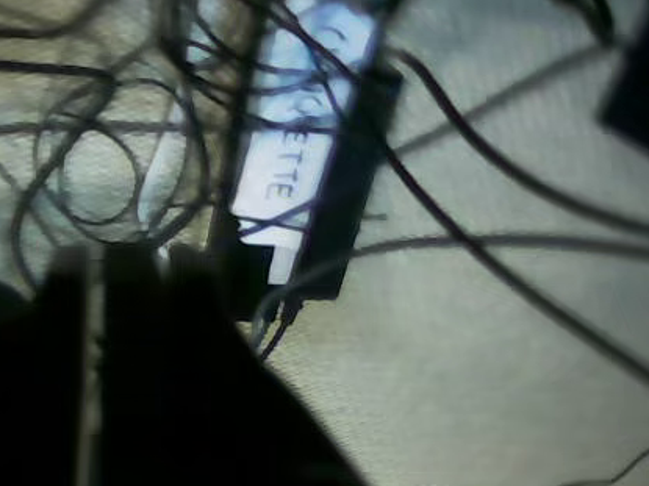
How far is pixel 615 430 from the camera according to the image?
0.53 metres

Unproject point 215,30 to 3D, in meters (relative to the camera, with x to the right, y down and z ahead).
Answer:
(-0.043, -0.081, 0.338)

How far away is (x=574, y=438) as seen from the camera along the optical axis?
52.3 cm

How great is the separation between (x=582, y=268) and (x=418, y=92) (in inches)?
5.45

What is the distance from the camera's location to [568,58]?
0.41 m

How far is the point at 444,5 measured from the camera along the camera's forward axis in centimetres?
37.7

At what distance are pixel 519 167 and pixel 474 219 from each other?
3.0 cm

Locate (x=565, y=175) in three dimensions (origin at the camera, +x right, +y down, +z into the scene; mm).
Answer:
(107, -29, 437)

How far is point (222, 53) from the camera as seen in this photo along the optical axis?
1.126 ft

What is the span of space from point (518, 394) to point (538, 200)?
0.390 ft

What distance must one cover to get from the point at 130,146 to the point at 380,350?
18.1 cm

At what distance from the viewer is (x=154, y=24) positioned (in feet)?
1.10

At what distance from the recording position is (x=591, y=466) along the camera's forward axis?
0.54 metres

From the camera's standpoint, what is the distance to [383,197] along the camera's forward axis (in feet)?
1.35

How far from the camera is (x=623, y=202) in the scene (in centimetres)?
45.1

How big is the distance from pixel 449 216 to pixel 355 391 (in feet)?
0.35

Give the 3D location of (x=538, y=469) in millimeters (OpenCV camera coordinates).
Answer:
(123, 135, 527)
